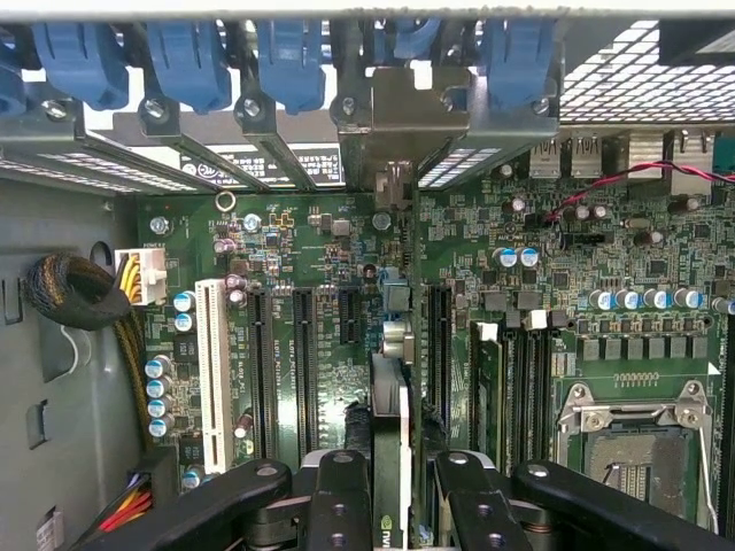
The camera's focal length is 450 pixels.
[request] Quick one: depth of the point at <719, 185>?
[reply] About 0.208 m.
[request] Find the green motherboard and give the pixel.
[reply] <309, 265>
[request] Where in the image do you see the gpu, and how far from the camera (in m)?
[reply] <391, 425>, 0.131 m
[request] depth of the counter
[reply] I can't find the counter in this picture.
[request] camera to the CPU socket distance pls
[reply] About 0.215 m.
